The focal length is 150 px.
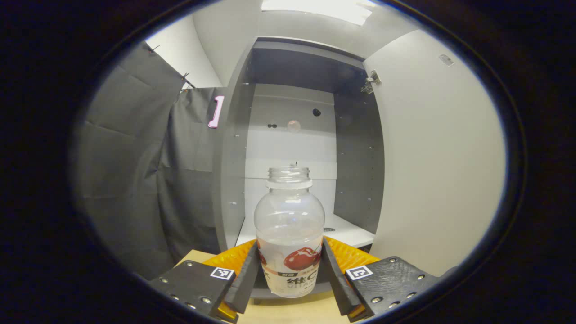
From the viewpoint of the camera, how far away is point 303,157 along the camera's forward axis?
1.425ft

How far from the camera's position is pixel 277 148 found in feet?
1.37

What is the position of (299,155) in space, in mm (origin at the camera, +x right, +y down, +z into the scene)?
(35, -32, 431)

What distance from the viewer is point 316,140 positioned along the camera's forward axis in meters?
0.45

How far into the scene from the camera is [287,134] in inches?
16.74

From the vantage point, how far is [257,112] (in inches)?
15.58

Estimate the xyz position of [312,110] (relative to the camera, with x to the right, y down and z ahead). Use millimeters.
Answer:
(84, -205, 446)

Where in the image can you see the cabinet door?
(432, 153)

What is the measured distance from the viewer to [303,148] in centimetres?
43.4

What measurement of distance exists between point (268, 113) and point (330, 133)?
21.8 cm

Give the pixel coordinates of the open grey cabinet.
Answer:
(234, 162)

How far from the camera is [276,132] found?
41.9cm

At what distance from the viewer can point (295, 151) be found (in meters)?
0.43
